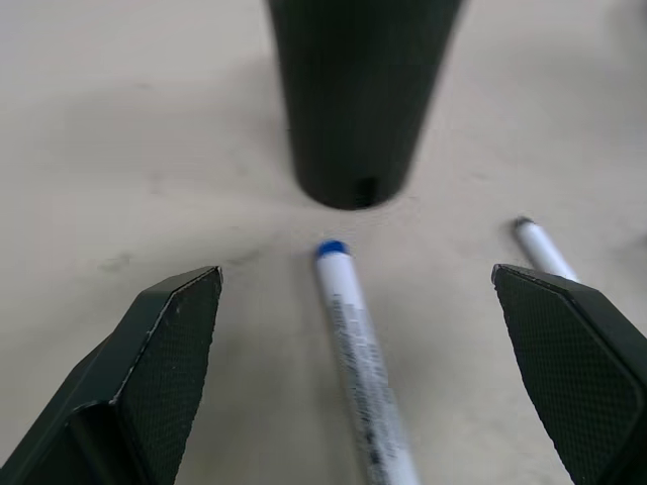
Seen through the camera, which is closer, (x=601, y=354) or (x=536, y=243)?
(x=601, y=354)

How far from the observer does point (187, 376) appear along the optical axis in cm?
7.8

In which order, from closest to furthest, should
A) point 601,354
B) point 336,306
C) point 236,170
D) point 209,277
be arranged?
point 601,354 < point 209,277 < point 336,306 < point 236,170

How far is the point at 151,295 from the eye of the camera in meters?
0.07

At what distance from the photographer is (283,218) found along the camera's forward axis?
0.16m

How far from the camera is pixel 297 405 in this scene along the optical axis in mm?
121

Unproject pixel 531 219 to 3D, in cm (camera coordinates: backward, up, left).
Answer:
(-16.1, 1.0, -8.4)

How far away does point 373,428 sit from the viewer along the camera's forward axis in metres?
0.11

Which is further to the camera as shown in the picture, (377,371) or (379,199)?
(379,199)

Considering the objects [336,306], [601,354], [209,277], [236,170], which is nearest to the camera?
[601,354]

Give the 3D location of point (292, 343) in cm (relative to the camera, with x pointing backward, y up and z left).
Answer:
(-13.2, -3.2, 1.0)

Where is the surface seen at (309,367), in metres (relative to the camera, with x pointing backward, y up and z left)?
(-0.128, -0.039, 0.004)

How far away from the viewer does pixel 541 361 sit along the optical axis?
80 millimetres

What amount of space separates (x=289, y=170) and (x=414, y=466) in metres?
0.12

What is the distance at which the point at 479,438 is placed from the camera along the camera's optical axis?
0.364 feet

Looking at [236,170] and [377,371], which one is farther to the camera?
[236,170]

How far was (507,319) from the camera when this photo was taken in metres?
0.10

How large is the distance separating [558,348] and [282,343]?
83 millimetres

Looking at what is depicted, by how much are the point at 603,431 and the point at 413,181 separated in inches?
4.91

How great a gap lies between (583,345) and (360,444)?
6.7 centimetres

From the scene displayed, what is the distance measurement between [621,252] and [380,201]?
3.77 inches

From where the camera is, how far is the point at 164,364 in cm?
6.8

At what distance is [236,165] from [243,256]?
4.8cm
